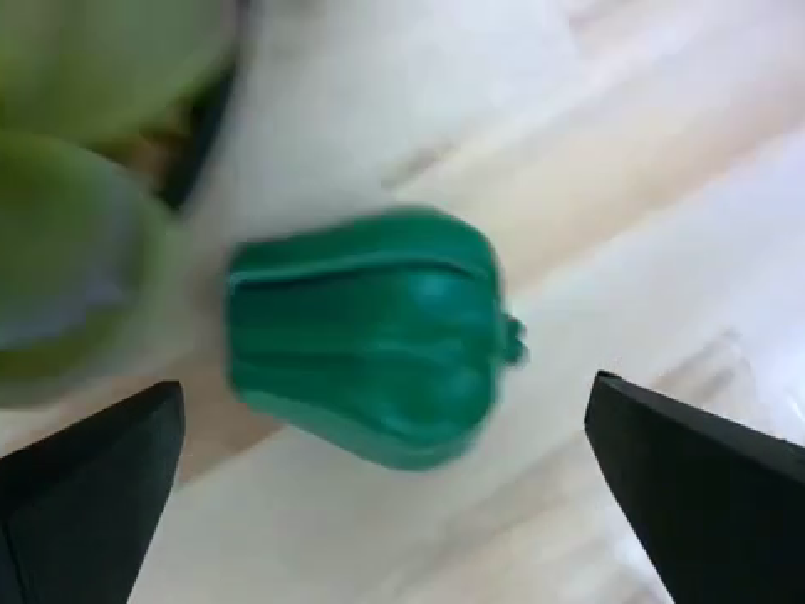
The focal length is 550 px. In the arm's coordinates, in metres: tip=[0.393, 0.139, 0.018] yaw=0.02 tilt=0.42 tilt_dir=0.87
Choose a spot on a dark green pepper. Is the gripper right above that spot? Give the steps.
Dark green pepper: pixel (368, 336)
Going straight down, the gripper lands at: (382, 402)
Offset right in the image ≈ -0.008 m
Offset up in the image ≈ 0.015 m
Image right, in the arm's axes = (cos(yaw), sin(yaw)) = (cos(0.02), sin(0.02)) = (1.000, 0.020)
Image up, in the arm's axes = (-sin(yaw), cos(yaw)) = (-0.020, 1.000)
Move = offset right * image right + offset up * image up = -0.008 * (1.000, 0.020) + 0.015 * (-0.020, 1.000) = (-0.008, 0.015) m
Target = tip + move = (0.393, 0.139) + (-0.008, 0.015) = (0.385, 0.154) m
Distance to move = sqrt((-0.008)^2 + 0.015^2) = 0.017 m
Lined up (within 0.02 m)? 0.017 < 0.02, so yes
